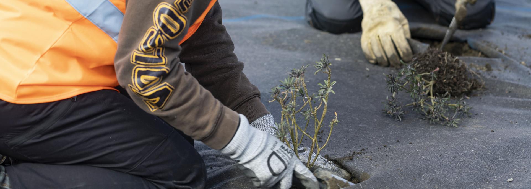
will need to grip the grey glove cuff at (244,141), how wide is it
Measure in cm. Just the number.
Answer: 8.7
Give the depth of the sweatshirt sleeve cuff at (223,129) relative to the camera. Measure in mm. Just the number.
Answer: 1324
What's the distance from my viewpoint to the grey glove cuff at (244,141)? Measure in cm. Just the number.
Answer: 134.7
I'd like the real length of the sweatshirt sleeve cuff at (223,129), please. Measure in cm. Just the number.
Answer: 10.0
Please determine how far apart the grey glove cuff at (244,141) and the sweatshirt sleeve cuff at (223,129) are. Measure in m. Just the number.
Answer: 0.062
